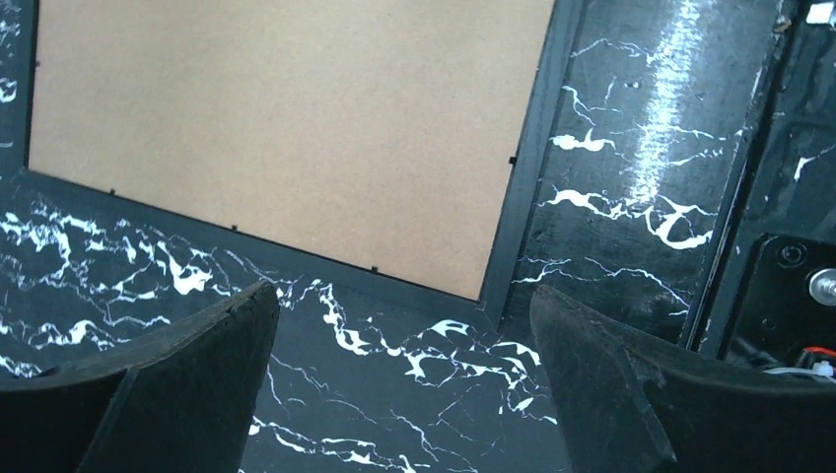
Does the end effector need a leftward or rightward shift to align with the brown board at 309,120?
Left

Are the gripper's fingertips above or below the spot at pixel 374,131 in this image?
Below

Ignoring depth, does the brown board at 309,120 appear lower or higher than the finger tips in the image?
Higher

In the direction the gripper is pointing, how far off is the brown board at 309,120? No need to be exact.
0.17 m

